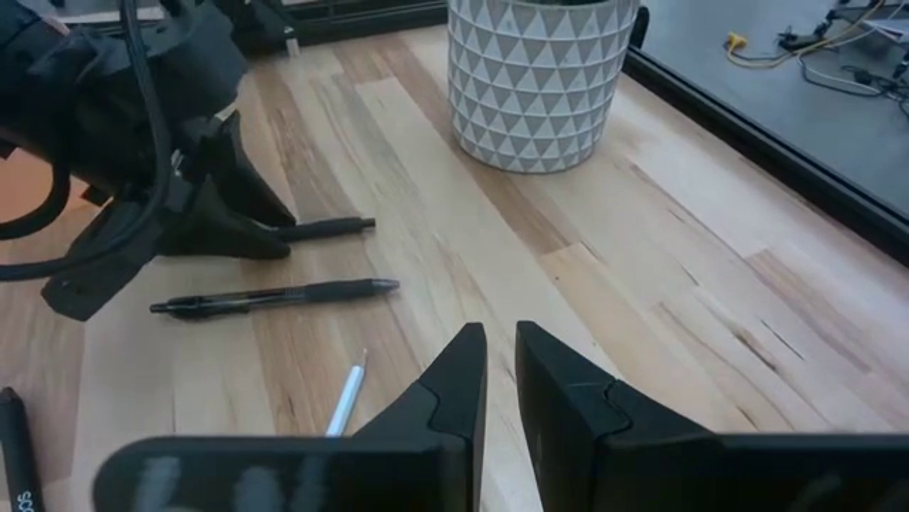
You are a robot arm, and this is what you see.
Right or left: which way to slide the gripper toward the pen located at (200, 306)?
left
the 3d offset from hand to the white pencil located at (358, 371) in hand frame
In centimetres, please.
left: 6.2 centimeters / down: 8.6 centimeters / forward: 11.0 centimeters
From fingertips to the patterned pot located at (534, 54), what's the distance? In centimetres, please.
23.9 centimeters
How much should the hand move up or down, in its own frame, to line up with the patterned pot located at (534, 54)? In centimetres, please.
up: 7.4 centimeters
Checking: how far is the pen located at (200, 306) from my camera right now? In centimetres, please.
26.4 centimeters
